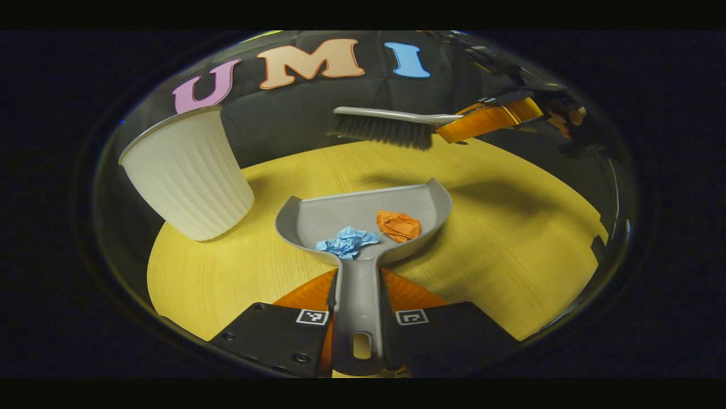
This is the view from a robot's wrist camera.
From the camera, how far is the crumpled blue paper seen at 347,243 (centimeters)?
~19.7 cm
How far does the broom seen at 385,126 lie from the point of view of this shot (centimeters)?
~22.0 cm
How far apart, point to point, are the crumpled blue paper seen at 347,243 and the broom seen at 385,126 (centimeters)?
~17.7 cm
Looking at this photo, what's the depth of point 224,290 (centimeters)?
~16.1 cm
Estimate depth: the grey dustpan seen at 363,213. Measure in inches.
~9.9 in
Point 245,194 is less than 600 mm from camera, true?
yes
